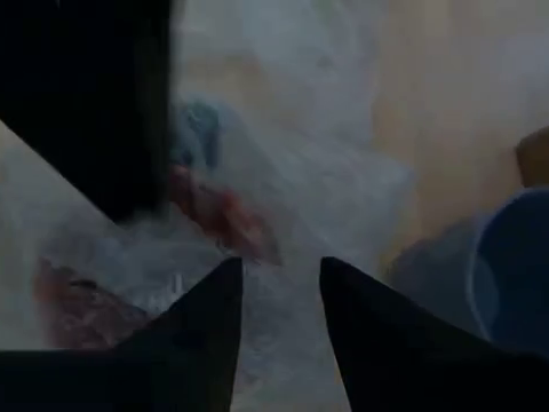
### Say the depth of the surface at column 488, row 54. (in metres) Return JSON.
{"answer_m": 0.299}

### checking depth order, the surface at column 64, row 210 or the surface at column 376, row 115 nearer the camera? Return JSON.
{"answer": "surface at column 64, row 210"}

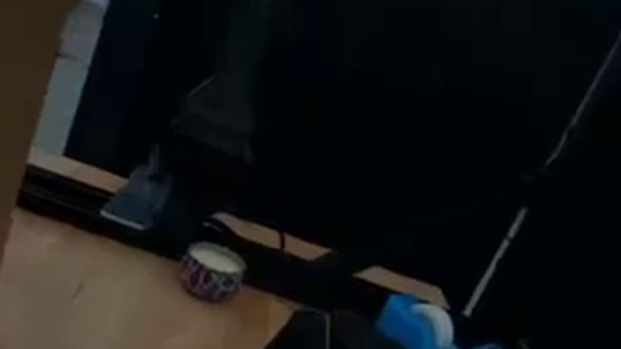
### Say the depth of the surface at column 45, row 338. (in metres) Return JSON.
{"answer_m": 0.420}

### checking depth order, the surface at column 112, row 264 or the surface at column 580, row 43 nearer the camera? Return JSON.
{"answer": "surface at column 112, row 264"}

